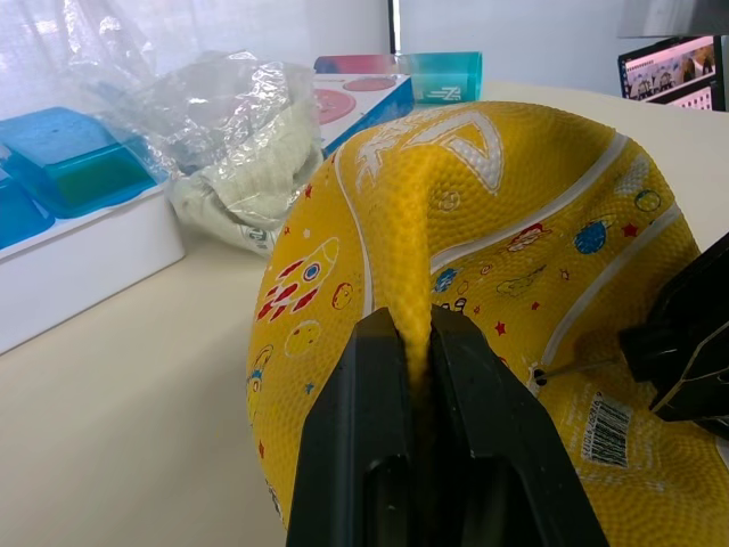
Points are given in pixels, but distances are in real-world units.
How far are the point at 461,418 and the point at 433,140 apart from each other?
2.57 inches

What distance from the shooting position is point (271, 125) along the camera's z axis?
330mm

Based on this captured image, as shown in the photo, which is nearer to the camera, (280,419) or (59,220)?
(280,419)

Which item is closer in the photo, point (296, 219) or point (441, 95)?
point (296, 219)

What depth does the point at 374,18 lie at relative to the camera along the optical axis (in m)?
0.77

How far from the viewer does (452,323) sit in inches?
3.16

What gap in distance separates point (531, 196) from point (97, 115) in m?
0.37

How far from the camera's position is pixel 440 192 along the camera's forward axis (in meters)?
0.10

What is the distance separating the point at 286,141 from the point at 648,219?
0.844 feet

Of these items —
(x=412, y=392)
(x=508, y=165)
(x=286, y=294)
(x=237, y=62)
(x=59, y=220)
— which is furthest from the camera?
(x=237, y=62)

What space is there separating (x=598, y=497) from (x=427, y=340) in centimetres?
10.3

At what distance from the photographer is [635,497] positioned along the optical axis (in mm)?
141

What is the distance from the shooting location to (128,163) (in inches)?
11.96

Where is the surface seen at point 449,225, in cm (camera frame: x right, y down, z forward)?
(2.2, -1.3, 11.6)

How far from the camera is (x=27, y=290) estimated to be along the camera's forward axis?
0.28 m

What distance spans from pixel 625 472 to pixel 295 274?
0.429ft

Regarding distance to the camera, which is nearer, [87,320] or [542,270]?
[542,270]

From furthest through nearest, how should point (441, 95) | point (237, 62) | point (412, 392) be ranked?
point (441, 95)
point (237, 62)
point (412, 392)

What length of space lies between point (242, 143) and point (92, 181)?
10.1cm

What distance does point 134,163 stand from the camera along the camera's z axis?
1.005 feet

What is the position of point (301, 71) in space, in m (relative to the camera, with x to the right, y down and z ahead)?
(-0.050, -0.160, 0.348)

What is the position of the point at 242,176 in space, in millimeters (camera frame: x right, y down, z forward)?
(-86, -70, 314)

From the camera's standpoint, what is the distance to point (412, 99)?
21.78 inches
